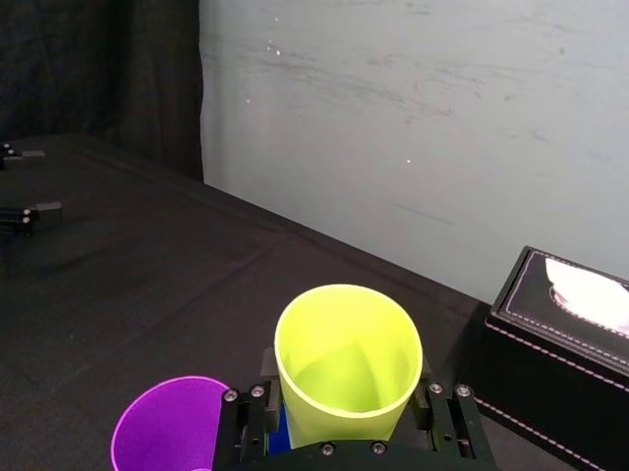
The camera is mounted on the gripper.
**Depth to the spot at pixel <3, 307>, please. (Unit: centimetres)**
It's 36.1 centimetres away.

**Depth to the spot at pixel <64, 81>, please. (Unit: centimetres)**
It's 72.1 centimetres away.

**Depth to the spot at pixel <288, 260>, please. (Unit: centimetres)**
It's 47.0 centimetres away.

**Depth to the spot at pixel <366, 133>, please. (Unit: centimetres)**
It's 72.1 centimetres away.

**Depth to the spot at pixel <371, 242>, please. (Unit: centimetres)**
It's 81.0 centimetres away.

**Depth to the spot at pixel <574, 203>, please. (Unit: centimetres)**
It's 56.5 centimetres away.

